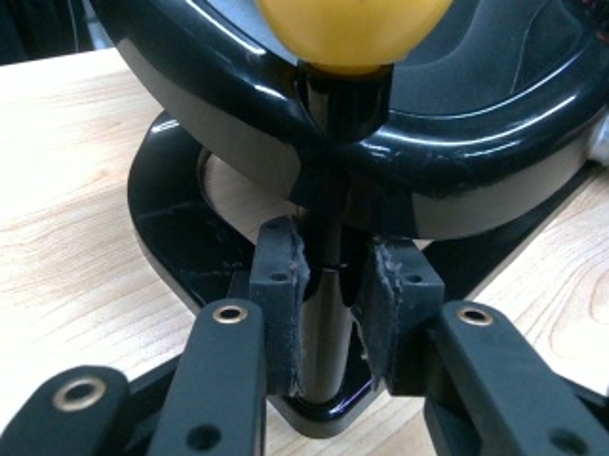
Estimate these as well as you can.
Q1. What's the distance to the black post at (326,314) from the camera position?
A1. 0.097 metres

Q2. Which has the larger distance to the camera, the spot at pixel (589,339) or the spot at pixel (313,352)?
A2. The spot at pixel (589,339)

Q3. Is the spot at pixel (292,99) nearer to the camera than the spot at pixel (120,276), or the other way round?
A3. The spot at pixel (292,99)

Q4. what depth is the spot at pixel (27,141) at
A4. 0.275 metres

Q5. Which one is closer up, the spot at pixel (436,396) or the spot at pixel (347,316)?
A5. The spot at pixel (436,396)

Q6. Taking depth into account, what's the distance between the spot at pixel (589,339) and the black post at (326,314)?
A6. 0.136 metres

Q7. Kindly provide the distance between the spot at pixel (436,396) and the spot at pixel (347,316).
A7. 0.032 metres

